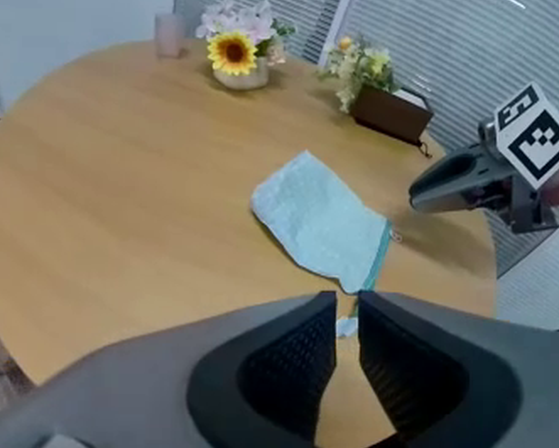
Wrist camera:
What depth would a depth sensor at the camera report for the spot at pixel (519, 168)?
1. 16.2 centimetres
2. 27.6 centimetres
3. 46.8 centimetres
1.

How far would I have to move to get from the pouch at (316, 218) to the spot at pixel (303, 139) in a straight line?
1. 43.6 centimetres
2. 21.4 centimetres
2.

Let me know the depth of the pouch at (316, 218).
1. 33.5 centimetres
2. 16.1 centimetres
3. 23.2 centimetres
1.

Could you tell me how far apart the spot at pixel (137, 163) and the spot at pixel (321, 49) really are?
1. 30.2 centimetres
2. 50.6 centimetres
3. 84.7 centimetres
3.

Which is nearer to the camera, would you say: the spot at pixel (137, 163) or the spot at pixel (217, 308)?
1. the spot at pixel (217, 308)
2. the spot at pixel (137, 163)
1.

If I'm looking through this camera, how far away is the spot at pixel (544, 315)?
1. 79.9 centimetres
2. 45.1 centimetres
1.

